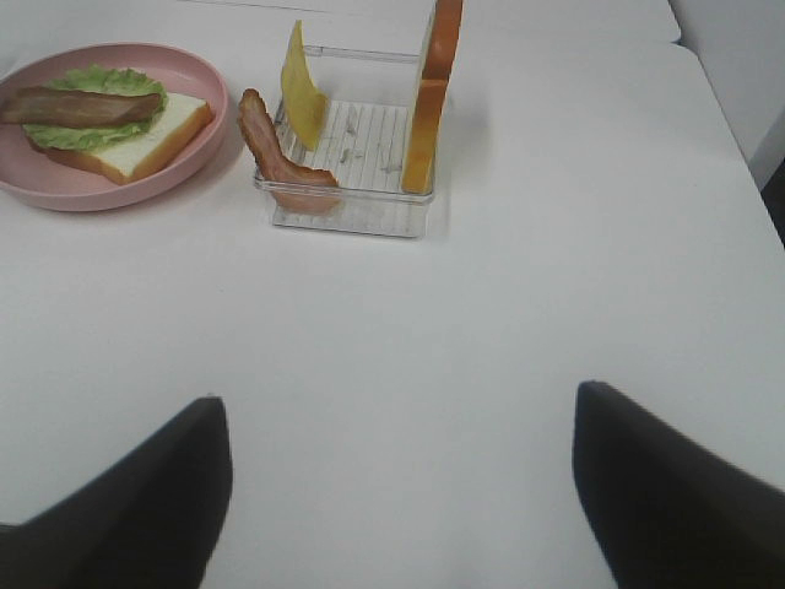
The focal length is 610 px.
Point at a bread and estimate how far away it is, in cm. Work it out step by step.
Pixel: (135, 158)
Opposite edges: (78, 169), (210, 112)
Size in pixels = √((210 - 78)² + (169 - 112)²) = 144 px
Physical size ≈ 11.5 cm
Distance from the camera = focal length × physical size / size in pixels = 610 × 11.5 / 144 = 48.7 cm
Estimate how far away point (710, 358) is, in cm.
41.2
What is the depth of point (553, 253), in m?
0.466
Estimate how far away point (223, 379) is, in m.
0.385
